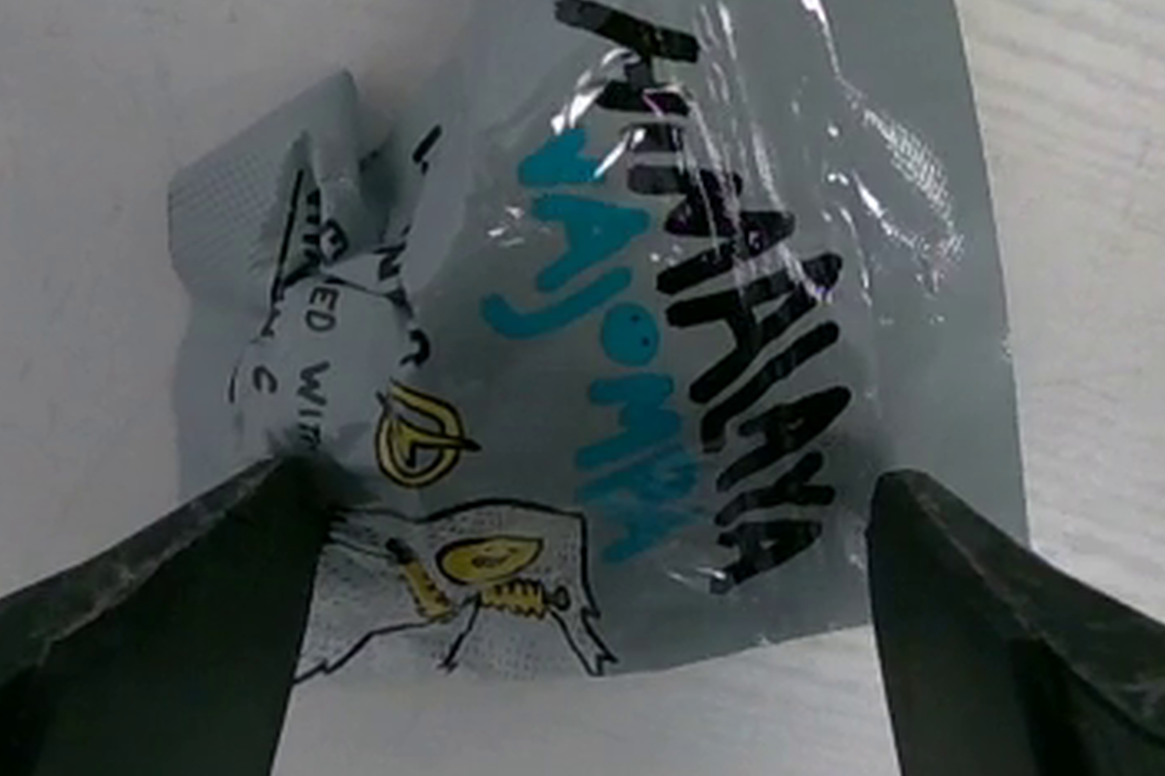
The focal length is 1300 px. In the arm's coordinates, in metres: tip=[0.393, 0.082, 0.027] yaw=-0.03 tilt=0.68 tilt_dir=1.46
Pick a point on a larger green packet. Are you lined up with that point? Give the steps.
Larger green packet: at (602, 338)
Spot straight below the gripper: (585, 498)
Gap right in the picture ≈ 0.002 m
Gap up in the picture ≈ 0.022 m
Picture right, in the arm's axes = (cos(yaw), sin(yaw)) = (cos(-0.03), sin(-0.03)) = (1.000, -0.030)
Picture up, in the arm's axes = (-sin(yaw), cos(yaw)) = (0.030, 1.000)
Move = gap right · picture right + gap up · picture up = 0.002 · (1.000, -0.030) + 0.022 · (0.030, 1.000) = (0.003, 0.022) m
Target = tip + move = (0.393, 0.082) + (0.003, 0.022) = (0.396, 0.104) m
Distance to move = √(0.003² + 0.022²) = 0.022 m
Lined up (within 0.02 m)? 0.022 ≥ 0.02, so no
